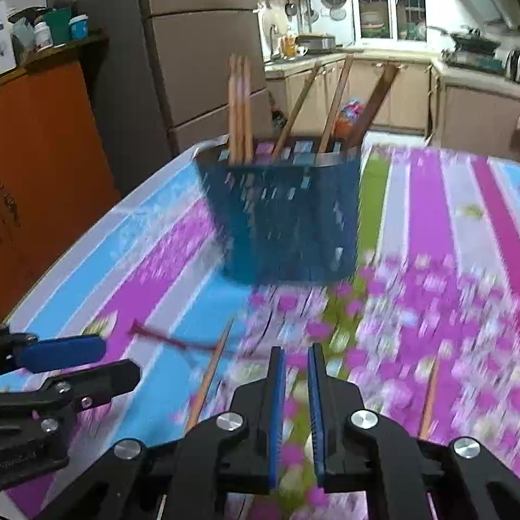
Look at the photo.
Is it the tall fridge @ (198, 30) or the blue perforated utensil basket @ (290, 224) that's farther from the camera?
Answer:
the tall fridge
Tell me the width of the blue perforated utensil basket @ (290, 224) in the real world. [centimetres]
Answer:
13.9 centimetres
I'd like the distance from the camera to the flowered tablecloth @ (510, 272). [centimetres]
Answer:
32.9 centimetres
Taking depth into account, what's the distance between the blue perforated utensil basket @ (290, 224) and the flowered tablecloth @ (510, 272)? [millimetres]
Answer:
262 millimetres
